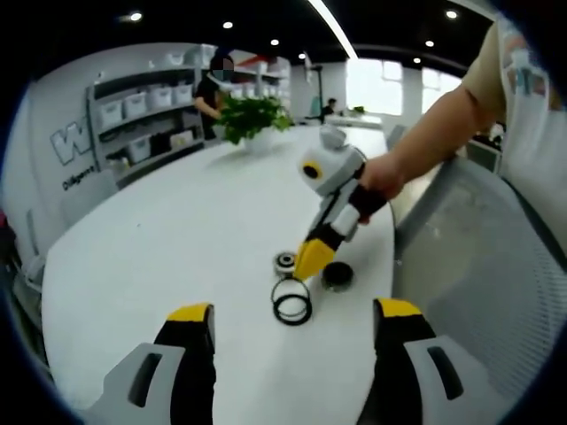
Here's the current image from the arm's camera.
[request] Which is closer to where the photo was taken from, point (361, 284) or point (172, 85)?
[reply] Point (361, 284)
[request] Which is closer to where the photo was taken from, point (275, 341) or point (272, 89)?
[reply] Point (275, 341)
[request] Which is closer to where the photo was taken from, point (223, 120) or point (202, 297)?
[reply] Point (202, 297)
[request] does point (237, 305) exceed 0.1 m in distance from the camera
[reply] Yes
